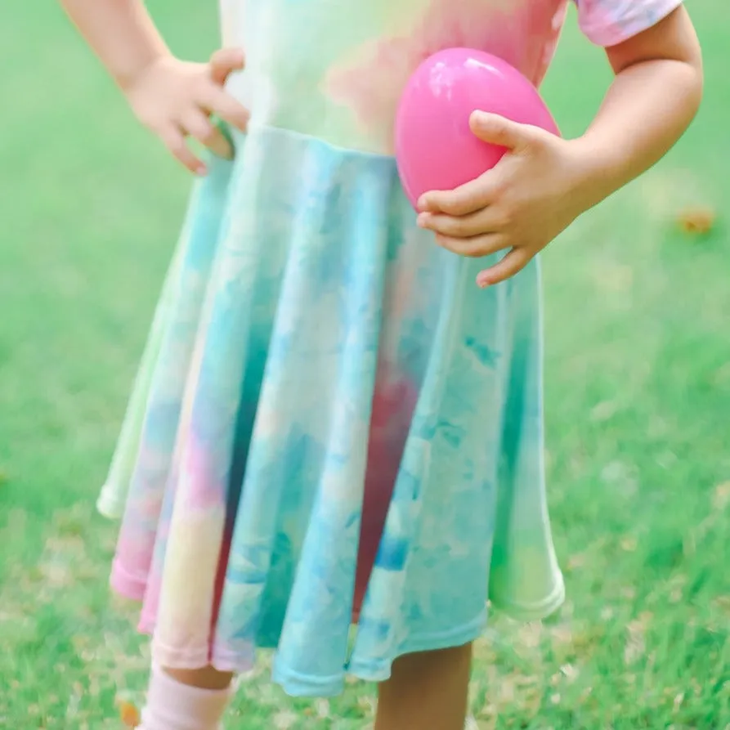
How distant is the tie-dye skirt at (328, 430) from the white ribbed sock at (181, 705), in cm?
24.7
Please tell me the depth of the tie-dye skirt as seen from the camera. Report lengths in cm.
94.2
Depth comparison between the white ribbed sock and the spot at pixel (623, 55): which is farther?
white ribbed sock
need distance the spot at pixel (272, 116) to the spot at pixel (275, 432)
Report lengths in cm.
18.4
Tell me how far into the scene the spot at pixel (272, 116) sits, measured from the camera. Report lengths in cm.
90.1
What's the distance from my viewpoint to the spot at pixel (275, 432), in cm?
92.7
